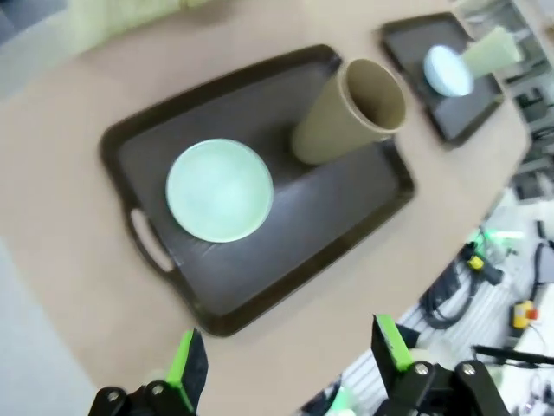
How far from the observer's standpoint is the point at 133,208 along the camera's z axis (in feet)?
1.140

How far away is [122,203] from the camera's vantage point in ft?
1.125

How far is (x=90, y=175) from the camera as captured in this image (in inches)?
12.87

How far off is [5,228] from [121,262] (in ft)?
0.518

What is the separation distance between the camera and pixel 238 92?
418 millimetres

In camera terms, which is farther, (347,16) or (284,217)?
(347,16)

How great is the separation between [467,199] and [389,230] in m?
0.272

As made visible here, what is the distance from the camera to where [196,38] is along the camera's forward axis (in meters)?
0.400

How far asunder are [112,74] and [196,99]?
120 millimetres

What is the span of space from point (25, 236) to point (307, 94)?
44.4 cm

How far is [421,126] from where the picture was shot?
1.861ft

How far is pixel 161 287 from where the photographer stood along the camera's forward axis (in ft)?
1.161

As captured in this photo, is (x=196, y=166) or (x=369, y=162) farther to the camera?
(x=369, y=162)

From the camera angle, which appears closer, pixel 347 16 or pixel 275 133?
pixel 275 133

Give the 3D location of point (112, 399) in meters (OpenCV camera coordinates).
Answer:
(-0.054, 0.062, 0.083)

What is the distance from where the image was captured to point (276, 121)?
1.433 feet

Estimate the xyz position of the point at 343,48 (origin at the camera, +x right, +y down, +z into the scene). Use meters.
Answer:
(0.131, -0.310, 0.519)

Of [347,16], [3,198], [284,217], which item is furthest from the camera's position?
[347,16]

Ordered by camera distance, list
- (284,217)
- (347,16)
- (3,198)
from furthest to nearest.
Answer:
(347,16)
(284,217)
(3,198)

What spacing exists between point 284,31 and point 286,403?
587mm

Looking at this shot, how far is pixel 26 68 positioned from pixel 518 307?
4.666 ft

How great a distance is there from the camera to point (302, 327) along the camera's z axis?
43.3 cm

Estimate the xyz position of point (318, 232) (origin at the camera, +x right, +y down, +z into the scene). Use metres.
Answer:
(0.066, 0.026, 0.445)
